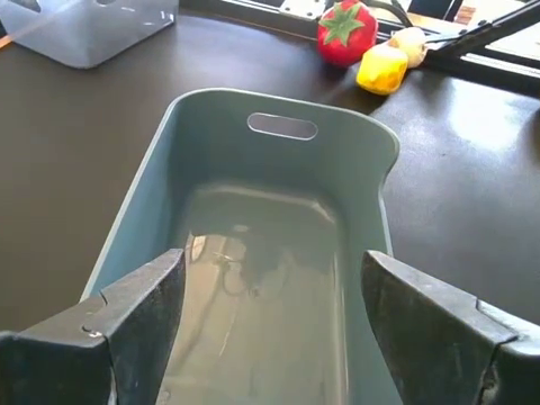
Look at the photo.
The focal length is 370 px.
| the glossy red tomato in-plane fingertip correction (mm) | 114 to the right, 98 up |
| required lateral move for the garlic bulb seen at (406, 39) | right |
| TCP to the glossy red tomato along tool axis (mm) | 339 |
